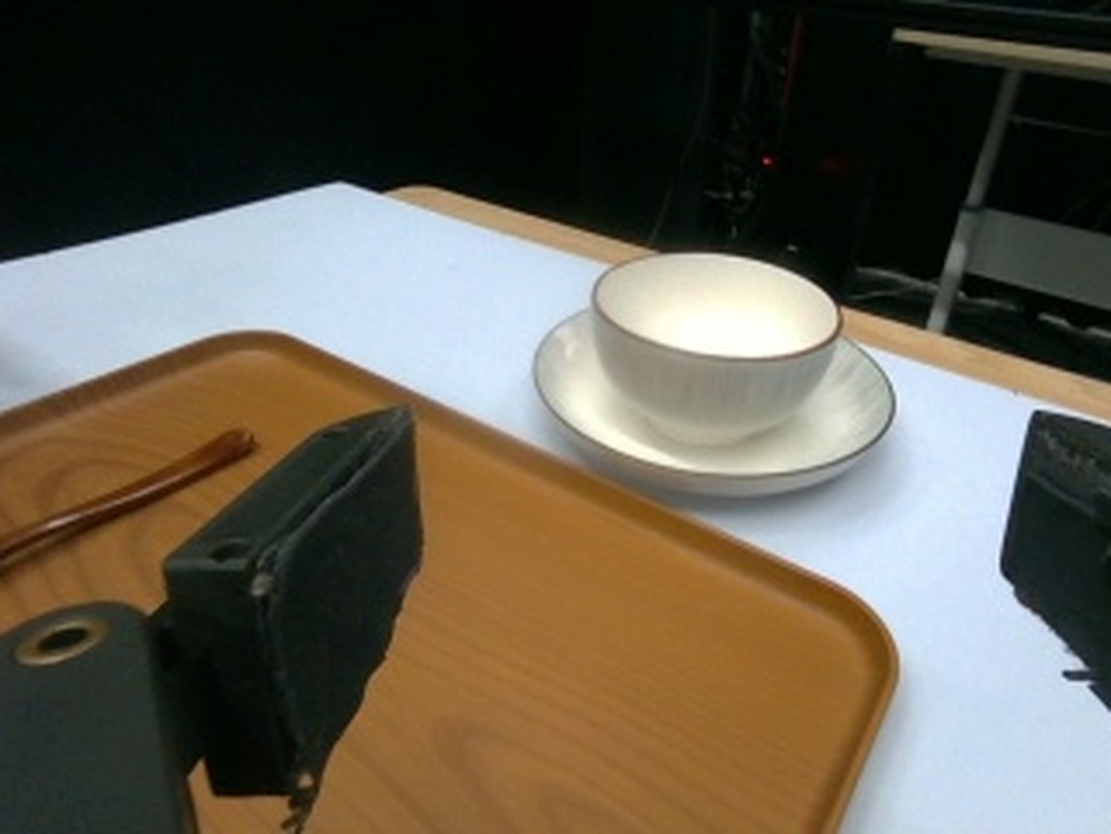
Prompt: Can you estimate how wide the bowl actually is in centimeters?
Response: 10.0 cm

